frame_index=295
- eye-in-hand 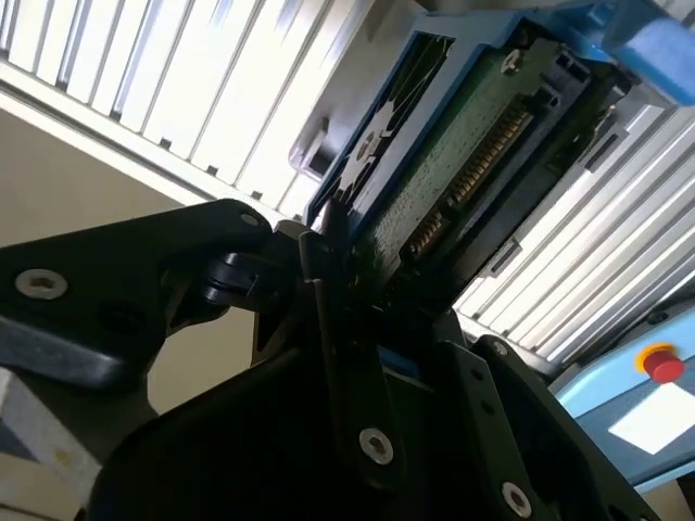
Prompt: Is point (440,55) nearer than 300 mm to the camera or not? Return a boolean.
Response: True

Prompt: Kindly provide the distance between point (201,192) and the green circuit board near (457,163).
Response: Roughly 302 mm

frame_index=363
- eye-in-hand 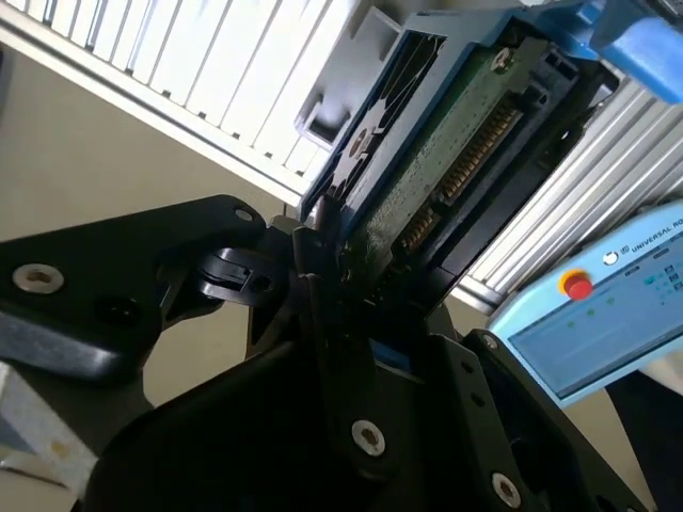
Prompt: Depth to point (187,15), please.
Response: Roughly 407 mm

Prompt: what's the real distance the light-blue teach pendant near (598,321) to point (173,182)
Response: Roughly 1199 mm

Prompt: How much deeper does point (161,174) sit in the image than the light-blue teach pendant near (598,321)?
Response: Roughly 760 mm

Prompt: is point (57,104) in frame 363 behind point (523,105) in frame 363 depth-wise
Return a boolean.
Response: True

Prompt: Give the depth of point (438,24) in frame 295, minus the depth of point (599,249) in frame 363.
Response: -337 mm

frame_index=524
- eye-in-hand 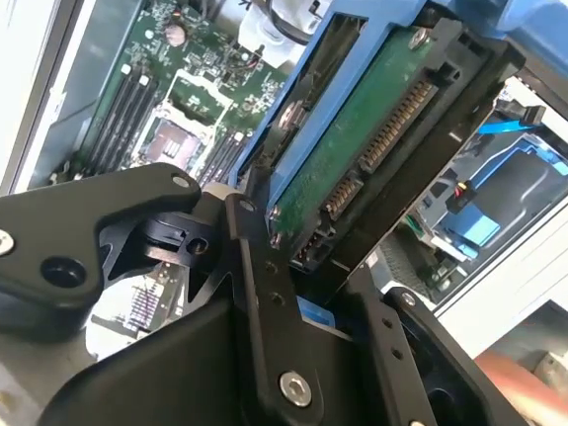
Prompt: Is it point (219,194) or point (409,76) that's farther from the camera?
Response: Point (219,194)

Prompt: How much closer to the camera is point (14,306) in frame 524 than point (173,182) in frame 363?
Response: 1264 mm

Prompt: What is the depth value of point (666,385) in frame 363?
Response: Roughly 866 mm

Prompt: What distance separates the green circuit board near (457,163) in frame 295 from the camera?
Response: Roughly 101 mm

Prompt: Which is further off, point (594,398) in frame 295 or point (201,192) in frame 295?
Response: Point (594,398) in frame 295

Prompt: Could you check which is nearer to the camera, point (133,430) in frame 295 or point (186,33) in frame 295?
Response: Point (133,430) in frame 295

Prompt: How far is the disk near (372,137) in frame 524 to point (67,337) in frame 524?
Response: Roughly 80 mm

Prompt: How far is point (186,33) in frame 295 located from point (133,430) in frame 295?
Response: Roughly 312 mm

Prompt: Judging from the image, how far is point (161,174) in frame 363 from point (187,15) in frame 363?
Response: Roughly 990 mm

